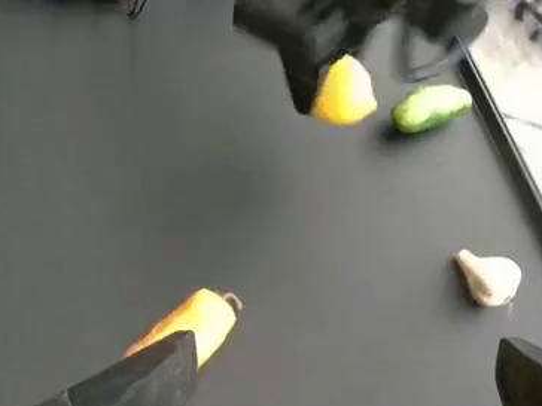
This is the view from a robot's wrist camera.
In the camera's view, would moving the gripper a little to the left bring it sideways nearer to the garlic bulb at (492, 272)?
A. yes
B. no
B
Suppose a fan blew on the garlic bulb from the side that faces away from the centre of the picture. Which way would it get pushed, left or right?
A. left
B. right
A
